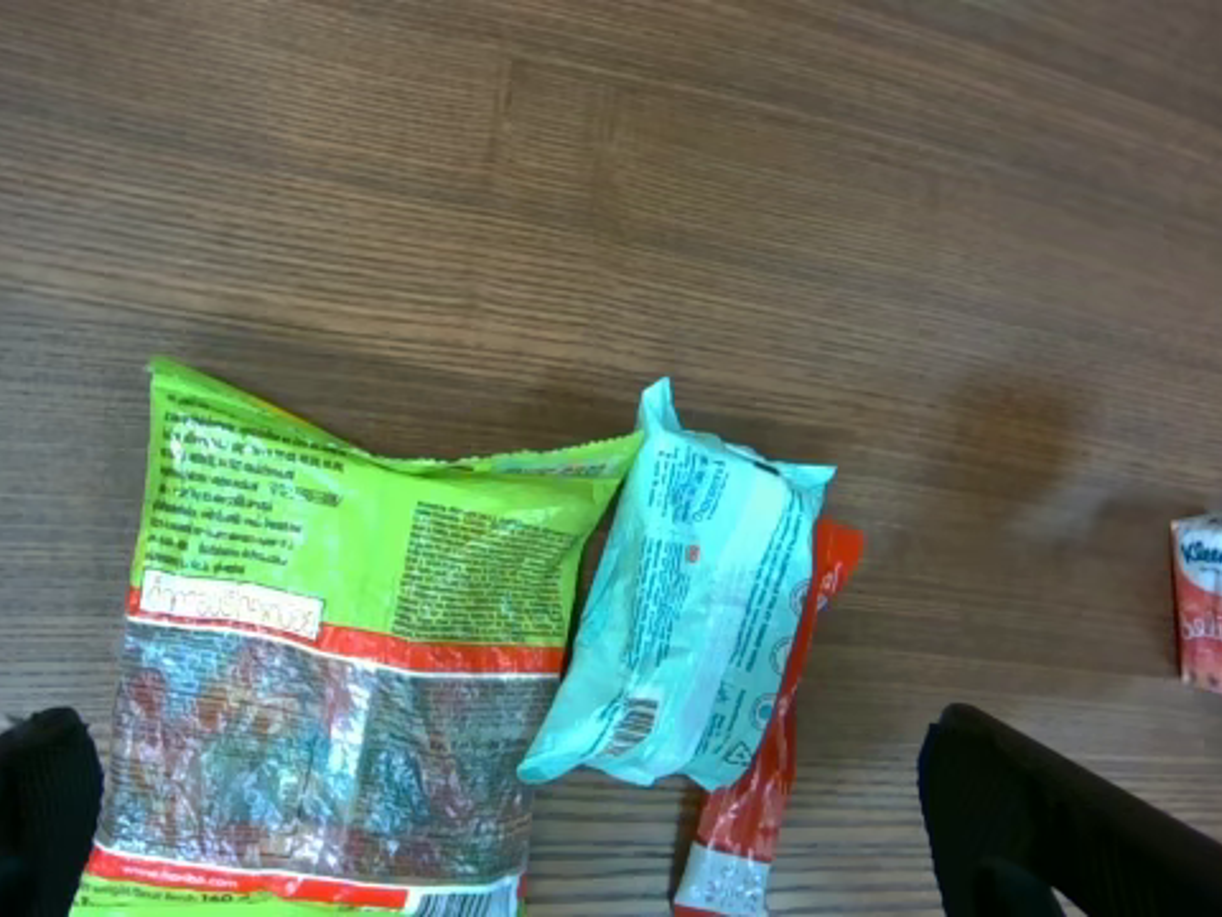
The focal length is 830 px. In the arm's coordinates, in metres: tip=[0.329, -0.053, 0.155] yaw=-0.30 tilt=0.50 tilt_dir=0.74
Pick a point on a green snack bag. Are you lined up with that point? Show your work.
Green snack bag: at (350, 597)
Where the gripper would land: (378, 564)
Gap right in the image: about -0.007 m
Gap up in the image: about -0.010 m
Image right, in the arm's axes = (cos(yaw), sin(yaw)) = (cos(-0.30), sin(-0.30)) = (0.955, -0.296)
Image up, in the arm's axes = (-sin(yaw), cos(yaw)) = (0.296, 0.955)
Move = gap right * image right + gap up * image up = -0.007 * (0.955, -0.296) + (-0.010) * (0.296, 0.955) = (-0.010, -0.007) m
Target = tip + move = (0.329, -0.053) + (-0.010, -0.007) = (0.319, -0.060) m
Length of the move = sqrt((-0.010)^2 + (-0.007)^2) = 0.012 m
Lined up (within 0.02 m)? 0.012 < 0.02, so yes
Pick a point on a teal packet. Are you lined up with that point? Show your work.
Teal packet: at (660, 709)
Where the gripper would land: (378, 564)
Gap right in the image: about 0.083 m
Gap up in the image: about -0.045 m
Image right, in the arm's axes = (cos(yaw), sin(yaw)) = (cos(-0.30), sin(-0.30)) = (0.955, -0.296)
Image up, in the arm's axes = (-sin(yaw), cos(yaw)) = (0.296, 0.955)
Move = gap right * image right + gap up * image up = 0.083 * (0.955, -0.296) + (-0.045) * (0.296, 0.955) = (0.066, -0.068) m
Target = tip + move = (0.329, -0.053) + (0.066, -0.068) = (0.395, -0.121) m
Length of the move = sqrt(0.066^2 + (-0.068)^2) = 0.095 m
Lined up (within 0.02 m)? 0.095 >= 0.02, so no
